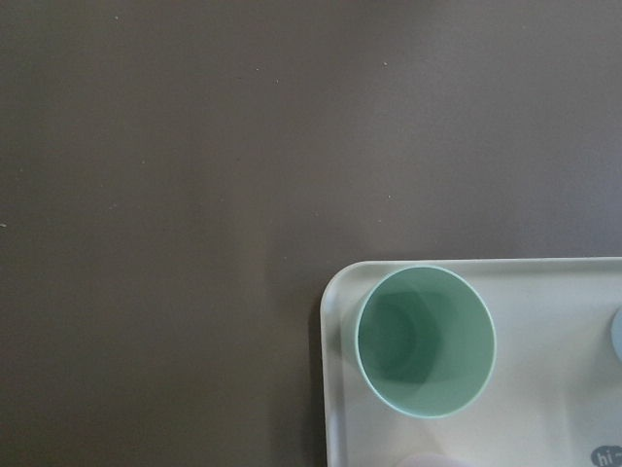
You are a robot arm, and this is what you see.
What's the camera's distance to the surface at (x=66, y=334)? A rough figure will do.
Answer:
Maybe 0.29 metres.
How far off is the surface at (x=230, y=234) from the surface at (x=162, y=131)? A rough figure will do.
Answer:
About 0.09 metres apart.
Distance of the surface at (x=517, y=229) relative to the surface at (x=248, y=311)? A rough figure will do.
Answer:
Just about 0.21 metres.
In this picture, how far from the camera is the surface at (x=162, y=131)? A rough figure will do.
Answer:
Roughly 0.32 metres.
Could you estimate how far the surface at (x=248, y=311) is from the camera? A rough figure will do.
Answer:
I'd estimate 0.31 metres.
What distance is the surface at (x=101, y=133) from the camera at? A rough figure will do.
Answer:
It's 0.32 metres away.
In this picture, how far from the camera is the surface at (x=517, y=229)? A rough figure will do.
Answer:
Estimated at 0.34 metres.
